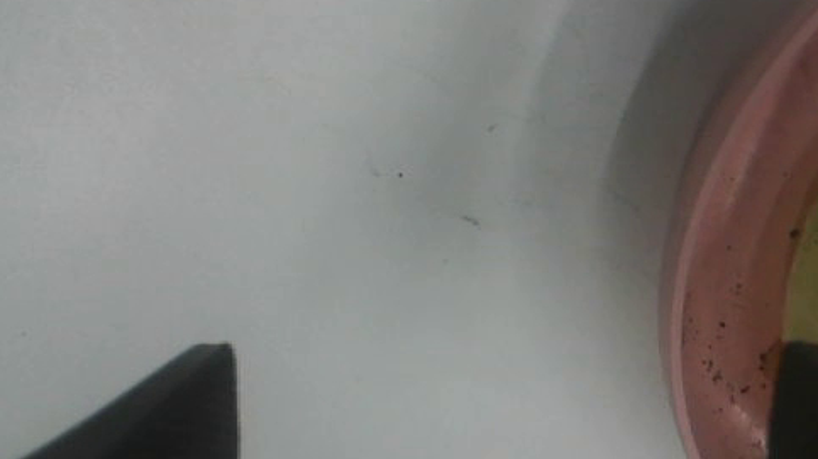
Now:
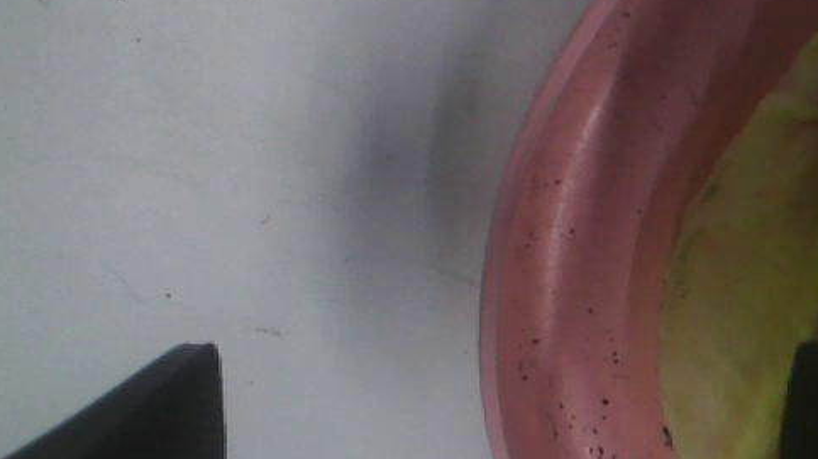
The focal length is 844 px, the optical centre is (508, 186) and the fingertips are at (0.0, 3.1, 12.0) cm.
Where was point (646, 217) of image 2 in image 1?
[789, 179]
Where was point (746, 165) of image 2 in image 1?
out of view
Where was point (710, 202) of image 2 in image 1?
out of view
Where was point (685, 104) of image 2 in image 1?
out of view
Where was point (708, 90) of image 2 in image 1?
out of view
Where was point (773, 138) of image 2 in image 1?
out of view
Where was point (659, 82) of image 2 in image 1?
out of view
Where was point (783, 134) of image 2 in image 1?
out of view
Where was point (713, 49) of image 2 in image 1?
out of view
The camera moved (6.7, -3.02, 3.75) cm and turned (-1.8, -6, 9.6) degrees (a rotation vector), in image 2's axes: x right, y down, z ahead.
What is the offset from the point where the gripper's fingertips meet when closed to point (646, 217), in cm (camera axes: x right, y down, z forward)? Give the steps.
Same point in image 1: (789, 179)
Lens distortion: small
Corrected for the turn = (789, 179) rotated by (1.8, 6, -9.6) degrees = (884, 95)
Shift in x = 884 − 646 = 238 px
Pixels from centre = 884 − 508 = 376 px
Depth = (focal length × move right − pixels from centre × move ahead) / shift = (844 × 6.7 − 376 × 3.75) / 238 = (5654.8 − 1410) / 238 = 4244.8 / 238 = 17.8 cm
Right of the camera = (x − centre x) × depth / focal length = (646 − 508) × 17.8 / 844 = 2.9 cm
Down from the camera = (y − centre y) × depth / focal length = (217 − 186) × 17.8 / 844 = 0.7 cm
Offset = (right, down, depth) − fingertips = (2.9, 0.7, 17.8) − (0.0, 3.1, 12.0) = (2.9, -2.4, 5.8) cm
Is that point where the fingertips would close? no
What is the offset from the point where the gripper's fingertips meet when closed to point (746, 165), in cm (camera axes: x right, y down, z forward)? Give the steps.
Same point in image 1: out of view, so can't triangulate
Depth ≈ 16.7 cm
Right of the camera = (x − centre x) × depth / focal length = (746 − 508) × 16.7 / 844 = 4.7 cm
Down from the camera = (y − centre y) × depth / focal length = (165 − 186) × 16.7 / 844 = -0.4 cm
Offset = (right, down, depth) − fingertips = (4.7, -0.4, 16.7) − (0.0, 3.1, 12.0) = (4.7, -3.5, 4.7) cm
Is that point where the fingertips would close? no
